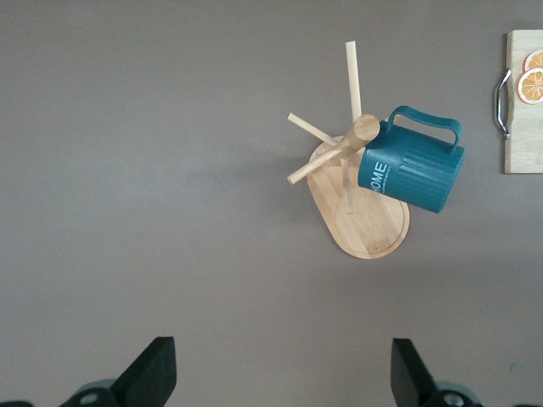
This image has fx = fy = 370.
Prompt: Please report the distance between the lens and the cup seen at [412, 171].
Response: The cup seen at [412, 171] sits about 37 cm away.

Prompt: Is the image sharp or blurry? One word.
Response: Sharp

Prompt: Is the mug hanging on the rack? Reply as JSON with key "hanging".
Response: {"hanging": true}

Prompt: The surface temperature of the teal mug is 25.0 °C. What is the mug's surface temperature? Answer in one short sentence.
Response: The mug's surface temperature is 25.0 °C.

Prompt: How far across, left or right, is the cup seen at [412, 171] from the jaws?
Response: About 12 cm to the right, I think.

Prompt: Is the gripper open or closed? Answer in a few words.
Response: It is open.

